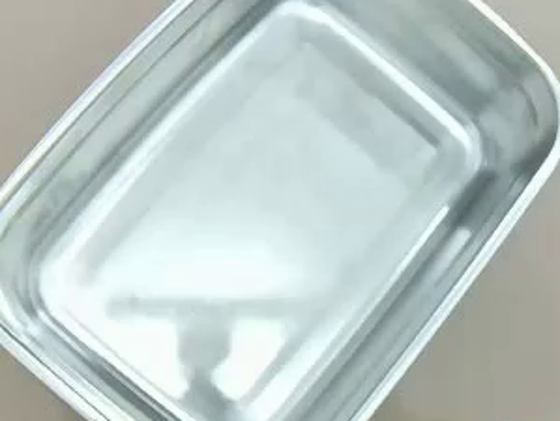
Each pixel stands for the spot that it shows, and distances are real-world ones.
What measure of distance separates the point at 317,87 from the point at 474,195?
0.077m

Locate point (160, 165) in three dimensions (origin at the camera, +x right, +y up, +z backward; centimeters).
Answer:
(-4.5, 1.8, -25.8)

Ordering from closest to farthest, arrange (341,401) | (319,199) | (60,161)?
(60,161) → (341,401) → (319,199)

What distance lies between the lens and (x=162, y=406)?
0.240 meters

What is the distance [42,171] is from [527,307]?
19.1cm

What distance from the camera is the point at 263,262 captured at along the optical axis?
10.02 inches

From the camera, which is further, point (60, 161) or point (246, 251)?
point (246, 251)

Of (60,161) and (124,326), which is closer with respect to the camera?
(60,161)

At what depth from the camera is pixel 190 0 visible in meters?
0.211

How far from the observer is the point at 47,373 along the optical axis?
0.191 m

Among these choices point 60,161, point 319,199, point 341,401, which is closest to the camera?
point 60,161

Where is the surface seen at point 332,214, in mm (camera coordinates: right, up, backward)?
(20, -1, -261)

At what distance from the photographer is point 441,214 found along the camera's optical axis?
267mm

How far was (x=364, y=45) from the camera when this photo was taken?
0.911ft

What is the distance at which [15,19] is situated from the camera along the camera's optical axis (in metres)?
0.264

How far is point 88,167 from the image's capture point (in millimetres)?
245

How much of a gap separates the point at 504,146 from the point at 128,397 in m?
0.177

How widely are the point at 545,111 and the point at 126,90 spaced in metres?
0.144

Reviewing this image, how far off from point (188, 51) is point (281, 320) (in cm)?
10.7

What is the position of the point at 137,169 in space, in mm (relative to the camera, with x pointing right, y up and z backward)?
(-54, 16, -257)

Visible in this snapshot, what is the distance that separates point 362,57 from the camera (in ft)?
0.908

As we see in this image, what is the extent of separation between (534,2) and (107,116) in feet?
0.647

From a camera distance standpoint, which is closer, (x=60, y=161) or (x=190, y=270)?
(x=60, y=161)
